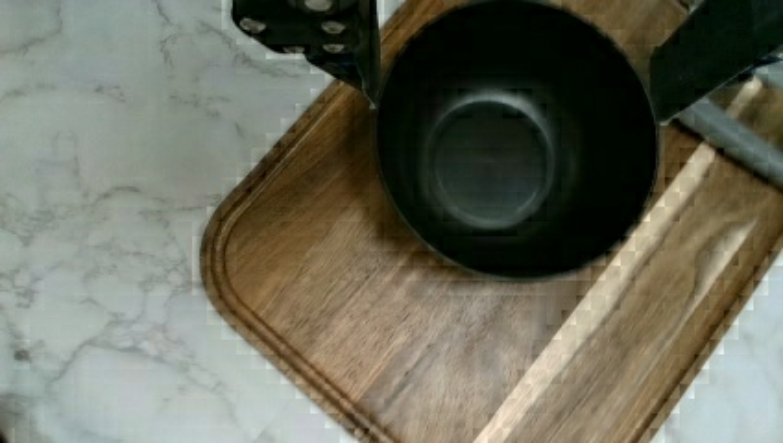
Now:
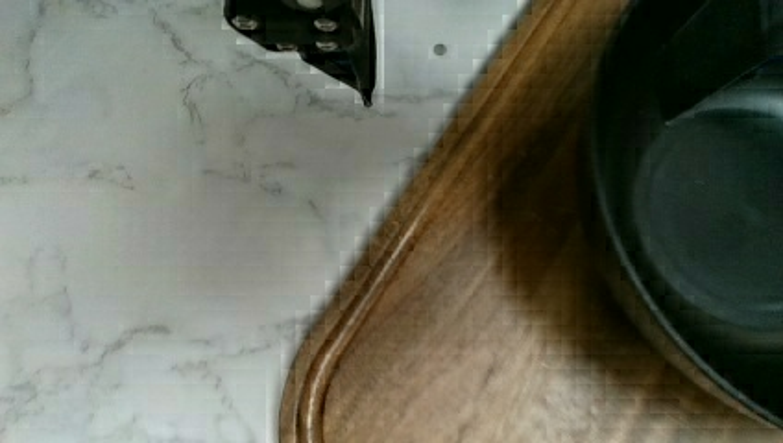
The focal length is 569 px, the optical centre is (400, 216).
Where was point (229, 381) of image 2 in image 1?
[174, 224]
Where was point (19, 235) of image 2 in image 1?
[47, 121]
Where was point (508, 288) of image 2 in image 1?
[345, 188]
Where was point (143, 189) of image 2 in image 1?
[130, 102]
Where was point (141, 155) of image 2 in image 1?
[130, 81]
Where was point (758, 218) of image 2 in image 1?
[493, 167]
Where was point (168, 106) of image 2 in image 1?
[151, 51]
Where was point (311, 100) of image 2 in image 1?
[244, 59]
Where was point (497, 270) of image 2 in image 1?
[341, 178]
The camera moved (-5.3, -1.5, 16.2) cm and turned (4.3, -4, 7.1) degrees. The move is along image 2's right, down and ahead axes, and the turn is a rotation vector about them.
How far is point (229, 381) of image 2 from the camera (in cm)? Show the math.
In image 1: (174, 224)
Lens distortion: small
Without the rotation = (174, 224) rotated by (-4.3, 4, -7.1) degrees = (223, 291)
Disparity in y = 291 - 381 = -90 px
Pixels from centre = 291 - 216 = 75 px
Depth = (focal length × move down - pixels from centre × move ahead) / disparity = (569 × (-1.5) - 75 × 16.2) / (-90) = (-853.5 - 1215) / (-90) = -2068.5 / (-90) = 23.0 cm
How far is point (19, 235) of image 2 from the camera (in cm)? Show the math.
In image 1: (47, 121)
Lens distortion: small
Without the rotation = (47, 121) rotated by (-4.3, 4, -7.1) degrees = (96, 207)
Disparity in x = 96 - 19 = 77 px
Pixels from centre = 96 - 400 = -304 px
Depth = (focal length × move right - pixels from centre × move ahead) / disparity = (569 × (-5.3) - (-304) × 16.2) / 77 = (-3015.7 - (-4924.8)) / 77 = 1909.1 / 77 = 24.8 cm
